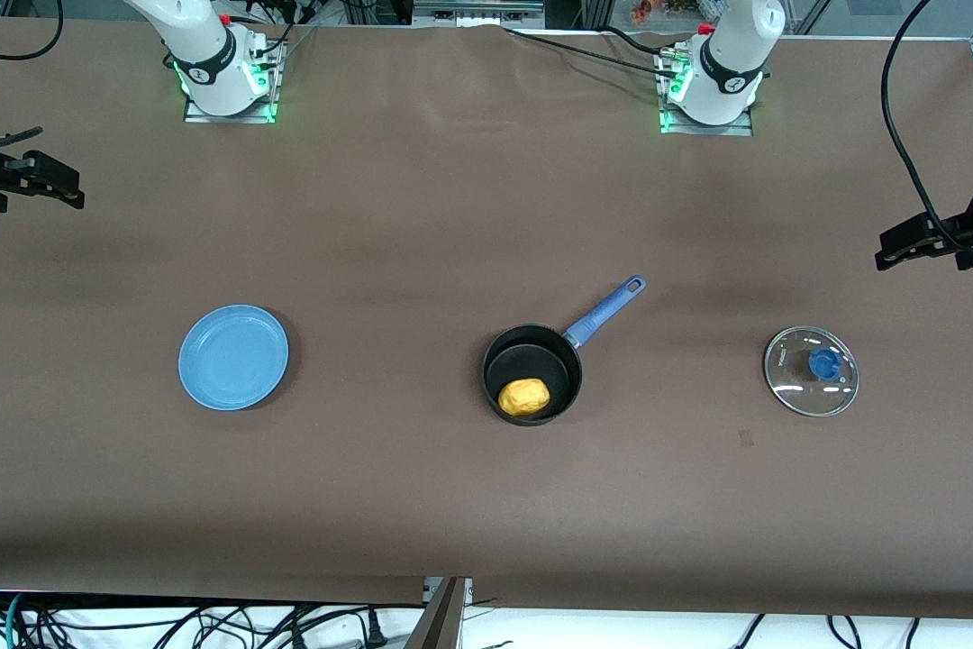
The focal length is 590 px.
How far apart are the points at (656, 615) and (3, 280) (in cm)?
134.4
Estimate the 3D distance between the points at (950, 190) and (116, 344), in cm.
168.4
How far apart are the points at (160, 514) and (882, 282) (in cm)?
139.4
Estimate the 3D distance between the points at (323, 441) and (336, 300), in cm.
26.7
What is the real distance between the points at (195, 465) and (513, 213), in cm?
75.7
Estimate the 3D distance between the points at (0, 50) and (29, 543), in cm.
107.9
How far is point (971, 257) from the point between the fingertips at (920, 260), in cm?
4.7
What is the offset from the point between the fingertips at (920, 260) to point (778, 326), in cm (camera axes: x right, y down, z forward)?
7.4, 7.6, 43.7
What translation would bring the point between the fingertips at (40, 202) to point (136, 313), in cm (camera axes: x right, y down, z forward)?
-11.9, 12.4, 41.8
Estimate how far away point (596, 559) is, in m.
0.98
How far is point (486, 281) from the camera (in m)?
1.14
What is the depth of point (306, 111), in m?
1.27
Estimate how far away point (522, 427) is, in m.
1.04
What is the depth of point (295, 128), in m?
1.25
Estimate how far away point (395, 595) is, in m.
0.96
